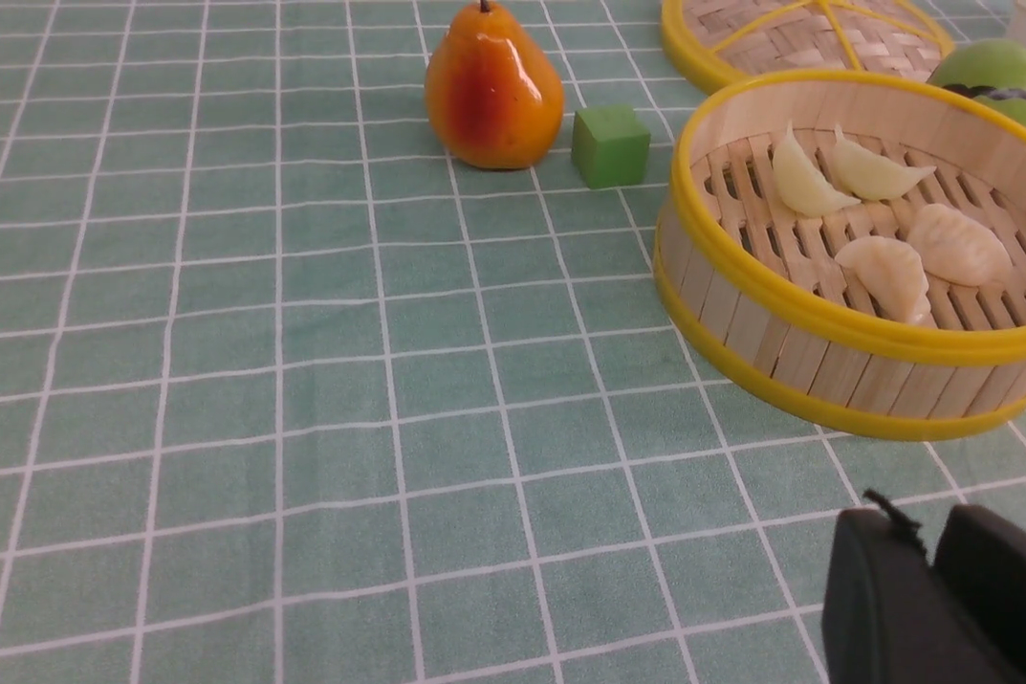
Let's figure out how wide the green cube is. Answer: I'd put it at 4.6 centimeters.
